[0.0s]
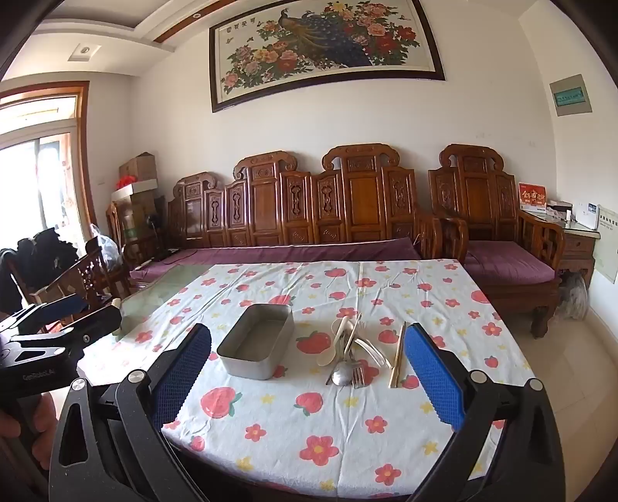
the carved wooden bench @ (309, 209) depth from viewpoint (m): 1.60
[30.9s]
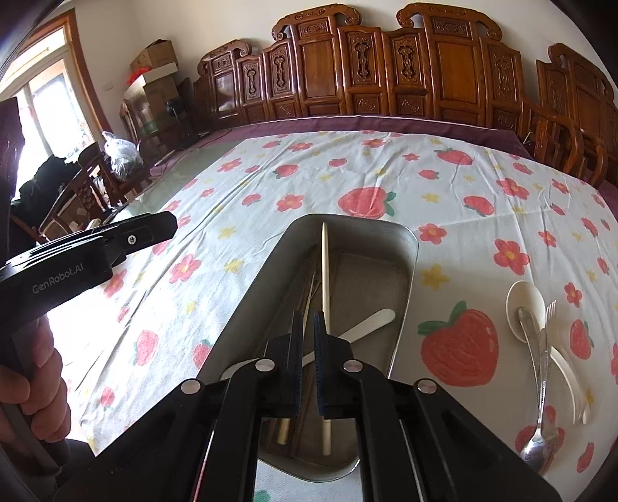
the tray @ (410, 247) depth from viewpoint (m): 0.20
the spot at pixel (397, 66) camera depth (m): 0.77
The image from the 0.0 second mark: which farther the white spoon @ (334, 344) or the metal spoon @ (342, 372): white spoon
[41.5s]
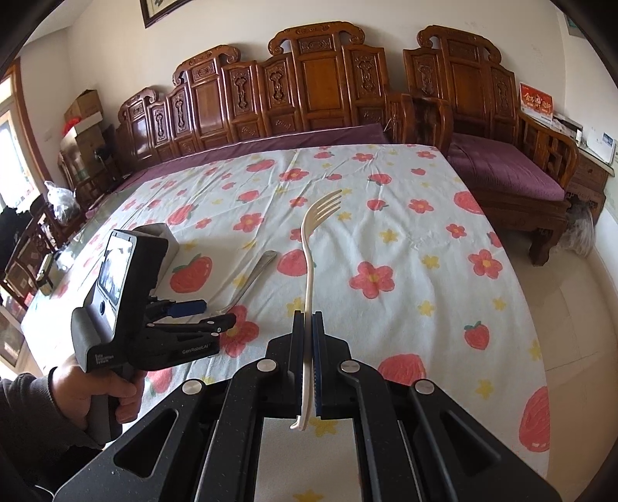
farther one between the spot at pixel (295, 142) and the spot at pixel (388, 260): spot at pixel (295, 142)
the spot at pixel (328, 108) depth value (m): 1.07
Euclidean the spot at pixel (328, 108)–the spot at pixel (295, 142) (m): 0.29
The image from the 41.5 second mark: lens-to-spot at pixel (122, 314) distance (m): 0.13
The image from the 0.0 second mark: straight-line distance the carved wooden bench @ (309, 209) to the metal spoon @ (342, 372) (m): 1.32
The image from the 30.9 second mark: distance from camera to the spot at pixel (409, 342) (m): 0.18
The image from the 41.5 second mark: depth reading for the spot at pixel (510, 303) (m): 0.22
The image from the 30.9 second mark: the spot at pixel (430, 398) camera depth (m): 0.06
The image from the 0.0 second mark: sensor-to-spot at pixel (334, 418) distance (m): 0.33
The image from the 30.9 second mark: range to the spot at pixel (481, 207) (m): 0.27
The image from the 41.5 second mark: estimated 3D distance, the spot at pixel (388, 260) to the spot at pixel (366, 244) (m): 0.04
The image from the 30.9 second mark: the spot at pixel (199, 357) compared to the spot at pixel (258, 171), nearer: spot at pixel (199, 357)
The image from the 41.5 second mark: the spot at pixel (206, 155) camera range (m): 1.19
